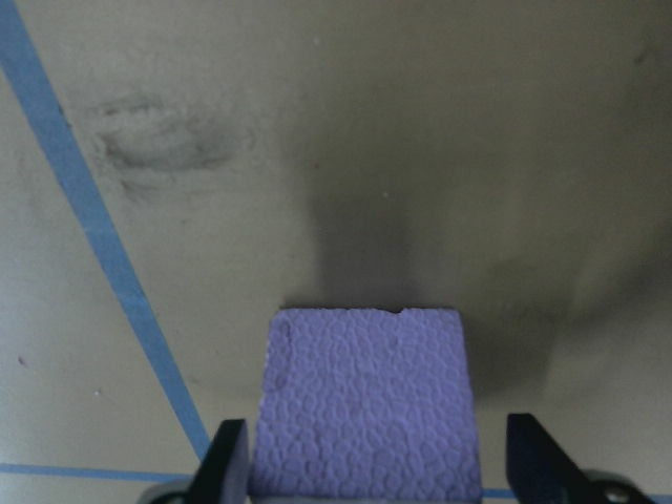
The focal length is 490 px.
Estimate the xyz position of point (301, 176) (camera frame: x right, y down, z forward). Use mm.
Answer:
(-10, -19, 125)

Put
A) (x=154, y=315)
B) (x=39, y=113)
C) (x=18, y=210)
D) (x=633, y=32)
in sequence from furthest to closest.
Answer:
(x=154, y=315) → (x=18, y=210) → (x=39, y=113) → (x=633, y=32)

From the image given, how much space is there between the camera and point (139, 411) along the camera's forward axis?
20.9cm

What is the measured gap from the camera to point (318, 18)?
99mm

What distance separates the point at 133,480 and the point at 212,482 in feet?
0.585

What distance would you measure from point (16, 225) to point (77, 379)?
3.18 inches

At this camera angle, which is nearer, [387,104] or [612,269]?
[387,104]

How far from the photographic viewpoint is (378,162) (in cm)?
12.0

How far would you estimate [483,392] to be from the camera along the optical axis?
0.182 m

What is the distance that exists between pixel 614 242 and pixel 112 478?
0.263m

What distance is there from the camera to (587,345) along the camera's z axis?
0.526 feet

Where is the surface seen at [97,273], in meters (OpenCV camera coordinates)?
(-0.077, 0.007, 0.154)

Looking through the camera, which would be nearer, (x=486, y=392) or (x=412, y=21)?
(x=412, y=21)

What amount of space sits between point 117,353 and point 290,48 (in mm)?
134

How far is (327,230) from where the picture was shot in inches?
5.34

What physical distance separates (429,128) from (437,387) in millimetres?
69

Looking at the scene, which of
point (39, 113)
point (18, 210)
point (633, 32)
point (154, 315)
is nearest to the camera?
point (633, 32)

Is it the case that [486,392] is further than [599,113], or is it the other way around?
[486,392]

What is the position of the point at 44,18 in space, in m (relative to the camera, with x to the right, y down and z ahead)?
(-0.063, -0.050, 0.103)

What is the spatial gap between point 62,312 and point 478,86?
152 mm

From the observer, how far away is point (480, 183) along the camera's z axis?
122 millimetres

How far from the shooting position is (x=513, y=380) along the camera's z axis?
0.176 metres

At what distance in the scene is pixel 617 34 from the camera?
0.097m
